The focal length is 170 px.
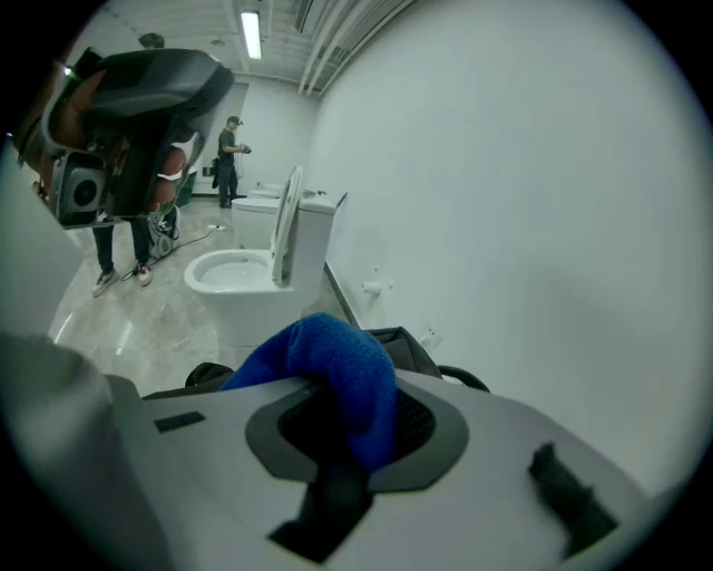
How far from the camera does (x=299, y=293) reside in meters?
0.788

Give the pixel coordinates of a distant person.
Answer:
(231, 157)

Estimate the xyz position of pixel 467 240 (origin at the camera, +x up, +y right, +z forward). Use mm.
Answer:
(133, 312, 431)

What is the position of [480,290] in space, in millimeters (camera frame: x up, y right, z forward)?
(-13, 331, 403)

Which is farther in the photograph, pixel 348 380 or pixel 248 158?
pixel 248 158

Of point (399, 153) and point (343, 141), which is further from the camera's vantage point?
point (343, 141)

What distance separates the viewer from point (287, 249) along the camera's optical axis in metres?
0.667

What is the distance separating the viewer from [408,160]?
0.603m

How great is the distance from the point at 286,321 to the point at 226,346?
1.528 feet

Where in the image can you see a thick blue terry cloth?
(335, 369)

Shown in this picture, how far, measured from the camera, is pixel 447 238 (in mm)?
487

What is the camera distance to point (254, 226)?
1.320 meters

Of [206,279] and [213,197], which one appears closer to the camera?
[206,279]

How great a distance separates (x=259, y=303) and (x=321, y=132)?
2521 mm

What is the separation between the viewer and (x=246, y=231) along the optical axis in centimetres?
132.6

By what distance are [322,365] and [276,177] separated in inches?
148.76

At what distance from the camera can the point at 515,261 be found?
1.023ft

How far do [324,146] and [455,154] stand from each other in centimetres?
190.6

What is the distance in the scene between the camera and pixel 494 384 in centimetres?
34.6
